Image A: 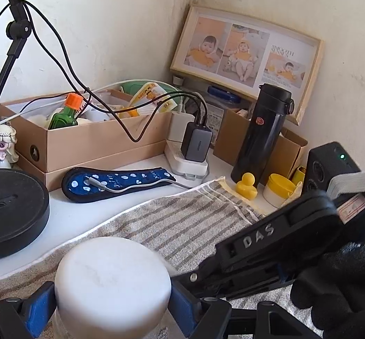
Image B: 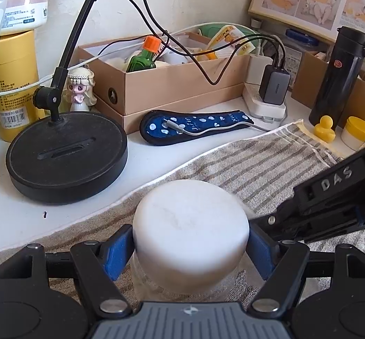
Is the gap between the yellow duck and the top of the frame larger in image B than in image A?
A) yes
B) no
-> B) no
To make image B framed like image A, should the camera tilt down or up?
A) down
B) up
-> B) up
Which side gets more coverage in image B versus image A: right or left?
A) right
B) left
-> B) left
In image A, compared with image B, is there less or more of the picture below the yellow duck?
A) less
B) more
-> A) less
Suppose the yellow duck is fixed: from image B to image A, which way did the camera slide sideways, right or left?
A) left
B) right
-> B) right
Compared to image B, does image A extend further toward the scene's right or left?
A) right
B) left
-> A) right
